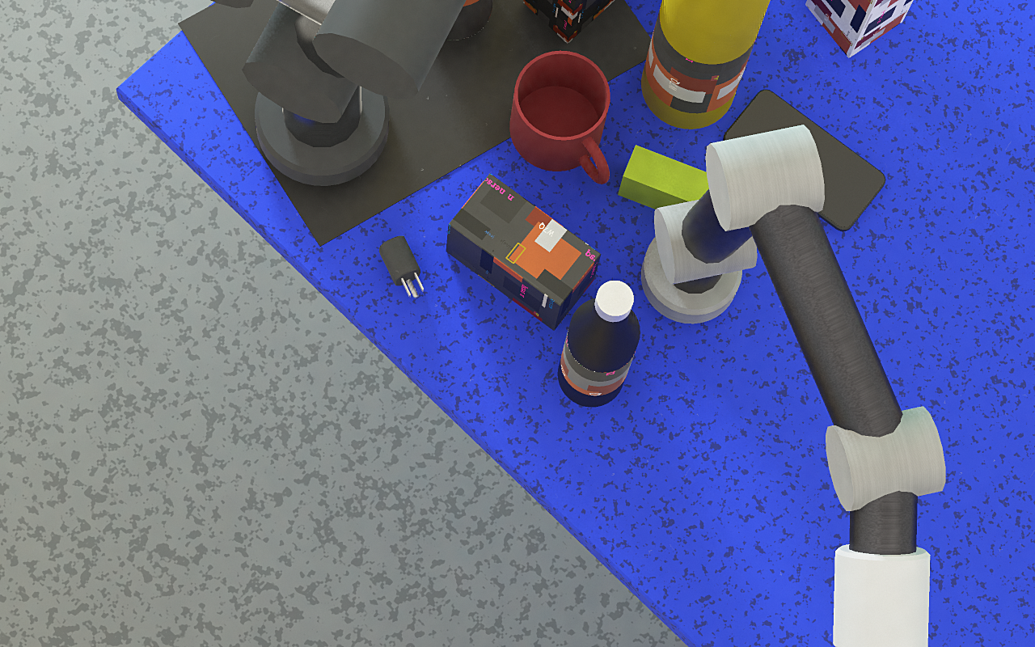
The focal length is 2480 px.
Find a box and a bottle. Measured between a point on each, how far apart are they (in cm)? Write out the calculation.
Box: pixel (521, 251), depth ≈ 216.3 cm
Bottle: pixel (599, 346), depth ≈ 205.4 cm
Gap across the image ≈ 10.4 cm
Depth gap = 216.3 - 205.4 = 10.9 cm
Straight-line distance = sqrt(gap across the image^2 + depth gap^2) = sqrt(10.4^2 + 10.9^2) = 15.1 cm
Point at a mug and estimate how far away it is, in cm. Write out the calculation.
Location: (561, 114)
Opposite edges: (559, 171), (560, 51)
Size in pixels = sqrt((560 - 559)^2 + (171 - 51)^2) = 120 px
Physical size ≈ 10.9 cm
Depth = focal length * physical size / size in pixels = 2480 * 10.9 / 120 = 225.3 cm
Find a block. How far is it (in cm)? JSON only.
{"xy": [661, 180], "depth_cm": 221.8}
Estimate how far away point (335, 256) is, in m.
2.233
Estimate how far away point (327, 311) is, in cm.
291.9
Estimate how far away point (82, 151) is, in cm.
295.9
